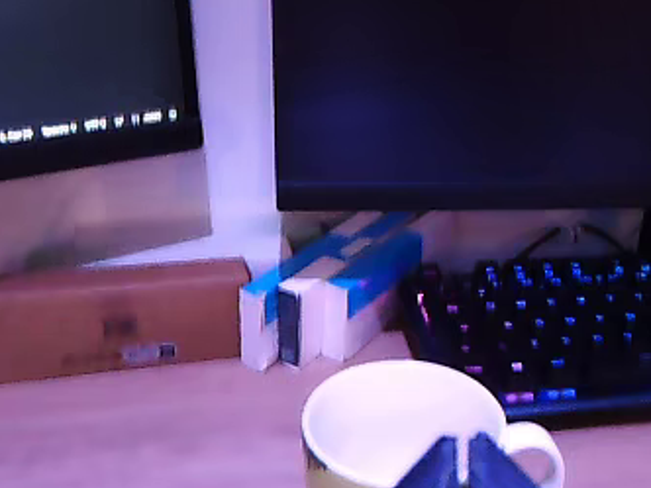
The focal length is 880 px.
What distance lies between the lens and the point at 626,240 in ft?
2.068

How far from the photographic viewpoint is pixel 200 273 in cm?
51.5

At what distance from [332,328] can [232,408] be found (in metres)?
0.075

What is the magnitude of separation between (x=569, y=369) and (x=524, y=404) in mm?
32

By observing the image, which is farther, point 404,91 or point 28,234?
point 28,234

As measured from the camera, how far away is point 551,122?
1.500ft

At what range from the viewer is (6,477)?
0.440m

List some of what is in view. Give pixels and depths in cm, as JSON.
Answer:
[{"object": "cup", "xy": [400, 426], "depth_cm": 39.0}]

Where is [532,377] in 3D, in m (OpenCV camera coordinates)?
(0.109, 0.071, 0.458)

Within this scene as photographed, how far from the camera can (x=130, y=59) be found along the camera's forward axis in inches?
19.00

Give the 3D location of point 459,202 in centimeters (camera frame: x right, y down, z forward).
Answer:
(7.2, -2.2, 47.2)

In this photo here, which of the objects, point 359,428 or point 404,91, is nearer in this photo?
point 359,428

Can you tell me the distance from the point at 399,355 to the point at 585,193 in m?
0.151

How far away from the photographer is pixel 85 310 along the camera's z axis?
502mm

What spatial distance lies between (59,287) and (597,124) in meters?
0.302

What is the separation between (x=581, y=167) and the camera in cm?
46.8

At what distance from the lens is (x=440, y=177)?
466 mm

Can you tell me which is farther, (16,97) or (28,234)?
(28,234)
